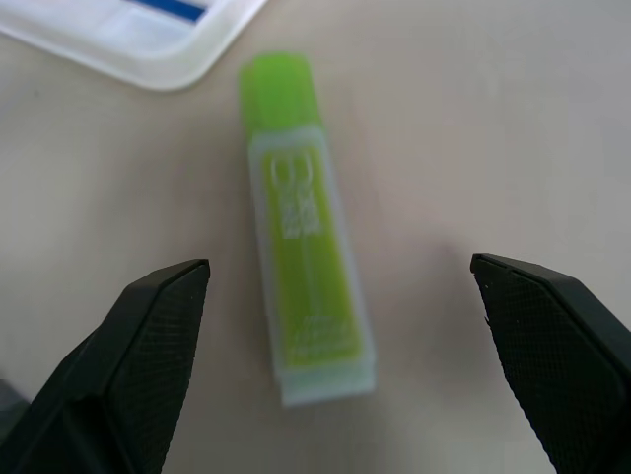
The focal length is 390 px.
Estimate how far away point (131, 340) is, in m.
0.061
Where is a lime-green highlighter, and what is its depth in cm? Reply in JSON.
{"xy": [322, 348], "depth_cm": 9.7}
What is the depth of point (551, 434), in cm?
6.9
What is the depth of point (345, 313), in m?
0.100
